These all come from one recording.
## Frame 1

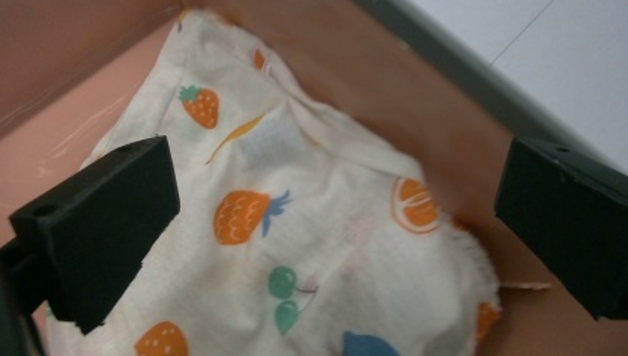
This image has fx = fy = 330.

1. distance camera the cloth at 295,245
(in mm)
~142 mm
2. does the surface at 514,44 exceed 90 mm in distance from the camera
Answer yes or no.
yes
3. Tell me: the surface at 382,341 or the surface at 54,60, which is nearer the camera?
the surface at 382,341
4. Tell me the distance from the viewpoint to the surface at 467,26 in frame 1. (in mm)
~210 mm
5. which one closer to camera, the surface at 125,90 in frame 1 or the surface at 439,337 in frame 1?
the surface at 439,337 in frame 1
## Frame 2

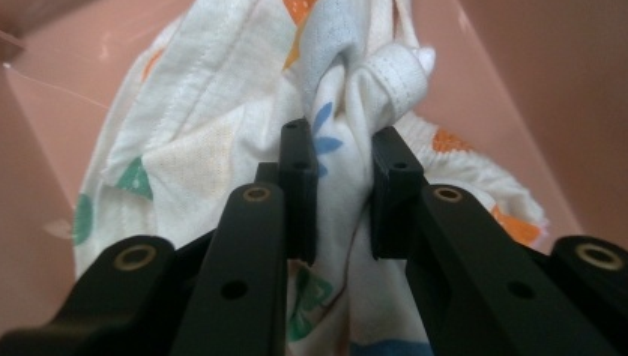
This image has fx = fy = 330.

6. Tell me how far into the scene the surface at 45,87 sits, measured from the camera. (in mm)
~125 mm
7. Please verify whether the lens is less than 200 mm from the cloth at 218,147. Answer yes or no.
yes
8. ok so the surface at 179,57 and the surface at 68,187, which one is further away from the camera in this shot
the surface at 68,187
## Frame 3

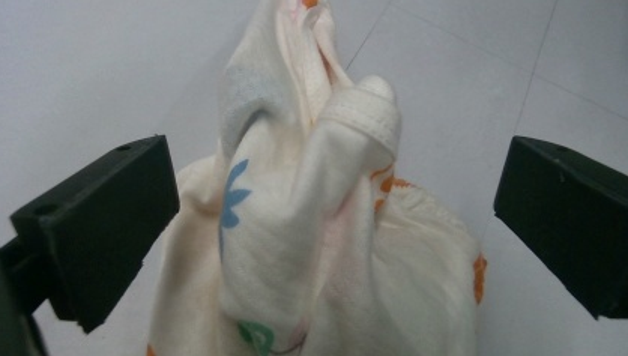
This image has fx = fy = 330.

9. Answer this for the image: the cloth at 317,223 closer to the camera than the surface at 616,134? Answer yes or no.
yes
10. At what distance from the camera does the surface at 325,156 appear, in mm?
~84 mm
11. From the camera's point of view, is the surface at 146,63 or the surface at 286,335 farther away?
the surface at 146,63
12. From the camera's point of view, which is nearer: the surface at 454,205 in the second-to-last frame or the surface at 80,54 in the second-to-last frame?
the surface at 454,205 in the second-to-last frame
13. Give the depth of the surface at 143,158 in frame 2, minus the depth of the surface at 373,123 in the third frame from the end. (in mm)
-51 mm
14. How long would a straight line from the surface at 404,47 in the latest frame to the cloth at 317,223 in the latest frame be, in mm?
~134 mm
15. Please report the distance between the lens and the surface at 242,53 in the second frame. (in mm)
~112 mm
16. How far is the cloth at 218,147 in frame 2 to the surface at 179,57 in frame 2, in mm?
~33 mm
